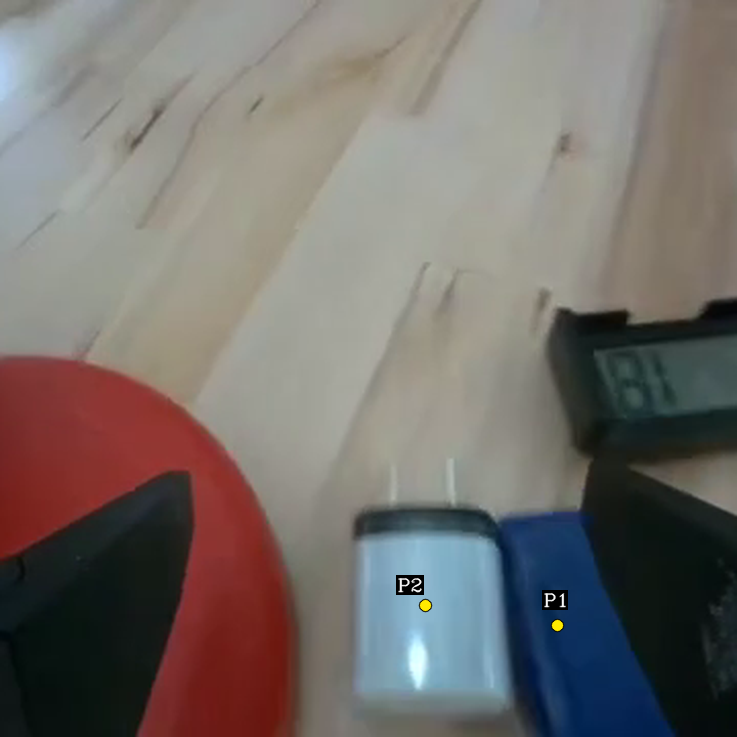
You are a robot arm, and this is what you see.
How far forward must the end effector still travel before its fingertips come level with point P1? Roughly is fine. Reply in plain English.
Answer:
Along the tool axis, point P1 sits beyond the tool tip by 7 mm.
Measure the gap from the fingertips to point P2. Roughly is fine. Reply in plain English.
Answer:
Straight-line range from the fingertips to point P2: 24 mm.
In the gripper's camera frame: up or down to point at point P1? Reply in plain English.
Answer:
Seen from the hand camera, aiming at point P1 calls for a shift down.
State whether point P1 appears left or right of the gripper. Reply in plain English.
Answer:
To grasp point P1, the jaws have to slide right.
